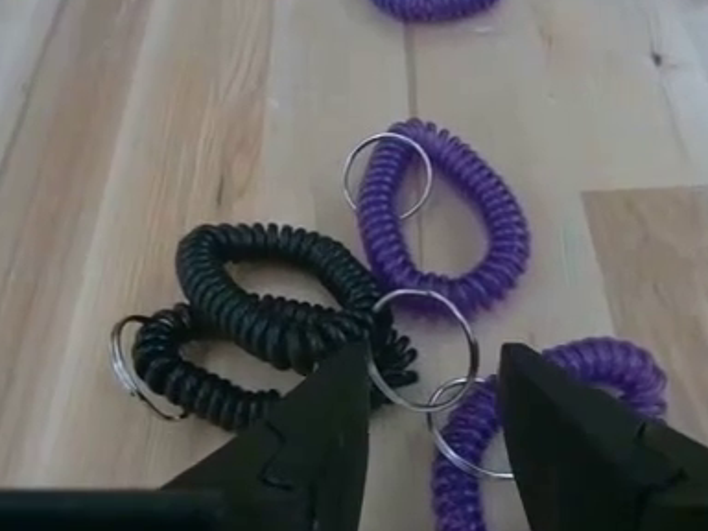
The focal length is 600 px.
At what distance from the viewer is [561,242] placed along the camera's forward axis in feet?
0.487

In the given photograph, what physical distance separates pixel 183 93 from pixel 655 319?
0.490ft

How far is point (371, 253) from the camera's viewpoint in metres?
0.144

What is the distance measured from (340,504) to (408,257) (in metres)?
0.077

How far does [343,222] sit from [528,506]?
8.8 cm

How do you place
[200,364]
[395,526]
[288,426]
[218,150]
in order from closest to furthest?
[288,426], [395,526], [200,364], [218,150]

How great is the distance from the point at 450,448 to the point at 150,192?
10.7 centimetres

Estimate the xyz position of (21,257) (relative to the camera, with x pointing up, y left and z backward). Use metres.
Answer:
(0.002, 0.088, -0.161)

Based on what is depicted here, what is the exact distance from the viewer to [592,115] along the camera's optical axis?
0.169 metres

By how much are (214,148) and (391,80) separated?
5.7 cm

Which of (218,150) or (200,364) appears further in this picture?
(218,150)

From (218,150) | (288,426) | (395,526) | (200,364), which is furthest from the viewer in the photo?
(218,150)

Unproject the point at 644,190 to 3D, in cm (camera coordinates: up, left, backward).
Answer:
(2.0, -7.7, -15.4)

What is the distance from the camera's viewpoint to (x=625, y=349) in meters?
0.124

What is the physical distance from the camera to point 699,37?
0.182m

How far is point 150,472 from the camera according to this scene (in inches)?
5.07

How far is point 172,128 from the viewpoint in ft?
0.594

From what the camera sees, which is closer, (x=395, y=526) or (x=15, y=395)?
(x=395, y=526)

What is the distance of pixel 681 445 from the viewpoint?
2.60 inches

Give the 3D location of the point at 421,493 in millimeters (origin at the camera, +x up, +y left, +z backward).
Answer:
(-47, -14, -121)

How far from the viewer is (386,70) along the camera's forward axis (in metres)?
0.185

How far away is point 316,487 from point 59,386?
10.3 centimetres

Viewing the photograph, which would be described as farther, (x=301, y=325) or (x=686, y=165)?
(x=686, y=165)
